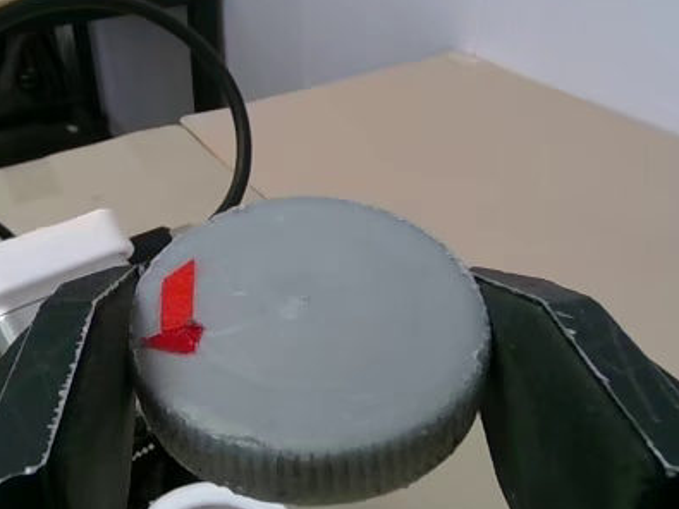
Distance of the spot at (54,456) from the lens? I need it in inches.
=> 2.4 in
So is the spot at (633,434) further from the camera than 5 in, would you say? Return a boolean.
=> false
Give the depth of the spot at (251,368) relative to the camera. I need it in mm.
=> 84 mm
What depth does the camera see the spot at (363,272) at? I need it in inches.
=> 3.8 in
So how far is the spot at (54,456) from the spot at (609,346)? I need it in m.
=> 0.056 m
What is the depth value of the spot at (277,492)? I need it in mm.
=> 78 mm
